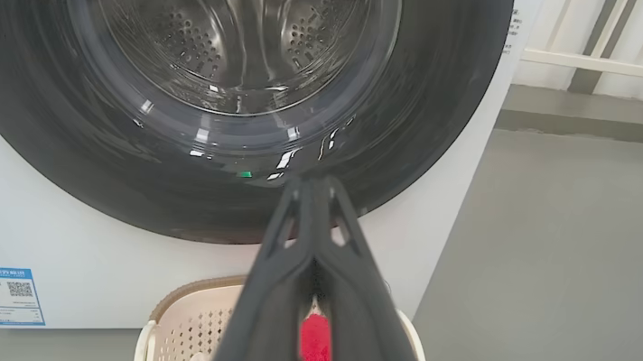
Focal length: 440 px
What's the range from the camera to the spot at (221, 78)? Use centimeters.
Around 48.2 cm
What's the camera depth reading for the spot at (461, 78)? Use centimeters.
Around 44.2 cm
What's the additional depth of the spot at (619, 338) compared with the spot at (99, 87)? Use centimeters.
Around 43.3 cm
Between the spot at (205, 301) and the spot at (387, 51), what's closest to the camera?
The spot at (387, 51)
